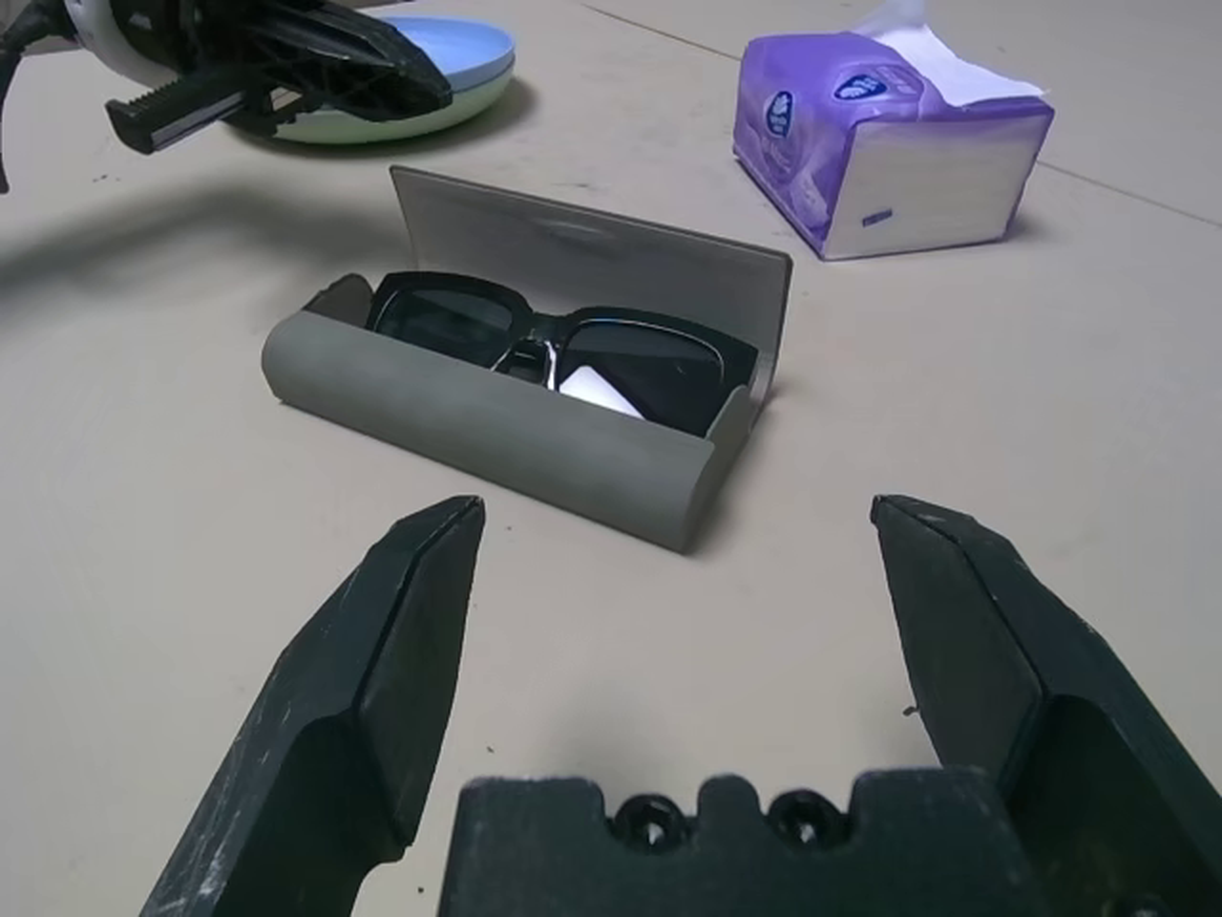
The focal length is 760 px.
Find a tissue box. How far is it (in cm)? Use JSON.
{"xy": [875, 167], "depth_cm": 30.7}
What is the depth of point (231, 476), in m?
0.224
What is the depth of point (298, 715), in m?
0.074
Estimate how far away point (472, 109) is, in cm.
43.2
